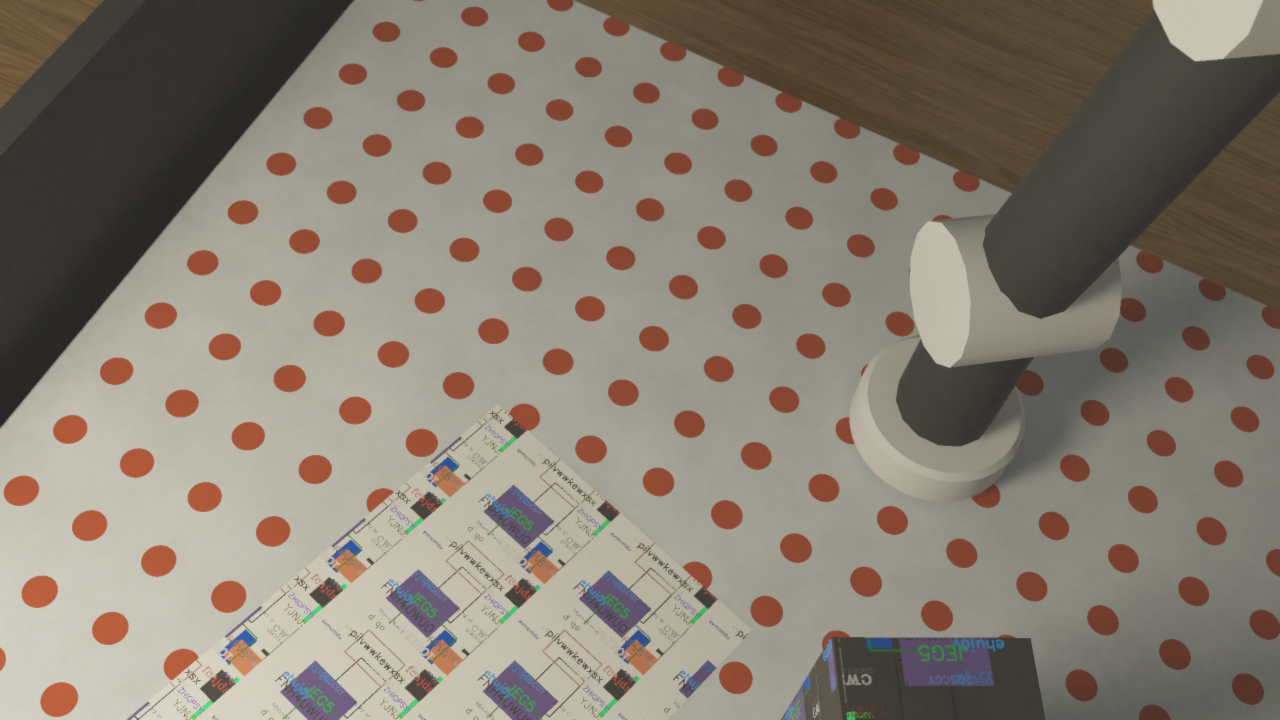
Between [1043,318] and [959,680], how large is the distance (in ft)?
0.689

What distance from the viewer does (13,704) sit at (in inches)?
33.48

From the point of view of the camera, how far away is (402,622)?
0.901 meters

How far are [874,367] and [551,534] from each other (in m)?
0.228

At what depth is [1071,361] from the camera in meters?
1.053

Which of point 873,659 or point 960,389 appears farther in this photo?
point 960,389

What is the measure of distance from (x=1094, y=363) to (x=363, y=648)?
0.513 meters

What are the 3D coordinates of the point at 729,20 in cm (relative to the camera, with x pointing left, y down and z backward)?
(-12.4, -47.0, -219.2)

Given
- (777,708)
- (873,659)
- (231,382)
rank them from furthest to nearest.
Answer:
(231,382), (777,708), (873,659)

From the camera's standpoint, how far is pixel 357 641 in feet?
2.926

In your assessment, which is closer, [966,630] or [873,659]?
[873,659]

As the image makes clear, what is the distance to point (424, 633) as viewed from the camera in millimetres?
899

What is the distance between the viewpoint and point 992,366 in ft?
2.906

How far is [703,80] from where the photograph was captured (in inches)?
44.96

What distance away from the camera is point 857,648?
2.412 ft

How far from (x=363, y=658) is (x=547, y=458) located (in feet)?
0.545

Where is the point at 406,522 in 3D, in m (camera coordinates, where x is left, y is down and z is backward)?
(0.138, 0.096, -0.933)

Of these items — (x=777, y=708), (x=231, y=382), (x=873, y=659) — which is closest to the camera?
(x=873, y=659)

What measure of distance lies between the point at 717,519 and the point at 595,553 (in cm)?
7.9

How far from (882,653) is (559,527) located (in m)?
0.266

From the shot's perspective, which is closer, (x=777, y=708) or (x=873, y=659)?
(x=873, y=659)

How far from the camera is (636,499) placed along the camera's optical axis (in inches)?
37.80

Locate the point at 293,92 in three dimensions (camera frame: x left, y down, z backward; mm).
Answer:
(239, -184, -1090)
